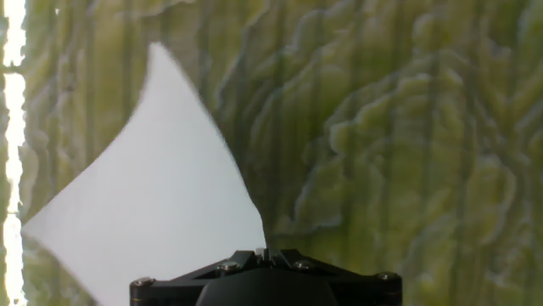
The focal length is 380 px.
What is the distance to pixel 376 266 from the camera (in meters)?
0.420

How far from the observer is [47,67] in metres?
0.408

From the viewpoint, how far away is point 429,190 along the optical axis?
0.411 metres

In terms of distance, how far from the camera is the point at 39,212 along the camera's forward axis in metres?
0.419

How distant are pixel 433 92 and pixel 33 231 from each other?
45.5 cm

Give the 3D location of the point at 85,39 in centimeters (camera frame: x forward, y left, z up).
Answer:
(40.4, 19.8, 11.5)

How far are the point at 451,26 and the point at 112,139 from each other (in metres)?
0.374

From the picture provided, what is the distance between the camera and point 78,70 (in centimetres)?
40.8

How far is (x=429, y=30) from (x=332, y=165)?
6.71 inches

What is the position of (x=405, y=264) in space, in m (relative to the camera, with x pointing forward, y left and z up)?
(0.419, -0.143, -0.125)

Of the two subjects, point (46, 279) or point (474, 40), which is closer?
point (474, 40)

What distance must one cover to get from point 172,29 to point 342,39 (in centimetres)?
17.7

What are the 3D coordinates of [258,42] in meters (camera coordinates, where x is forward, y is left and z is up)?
(0.401, 0.016, 0.112)

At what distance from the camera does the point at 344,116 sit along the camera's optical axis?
0.406m

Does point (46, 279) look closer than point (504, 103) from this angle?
No

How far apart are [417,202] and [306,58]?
0.635ft

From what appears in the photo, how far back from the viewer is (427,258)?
41.8cm

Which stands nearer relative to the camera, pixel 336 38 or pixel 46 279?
pixel 336 38

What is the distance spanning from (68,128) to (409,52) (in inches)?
14.53

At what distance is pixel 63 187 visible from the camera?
1.376 ft

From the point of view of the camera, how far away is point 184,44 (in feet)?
1.321
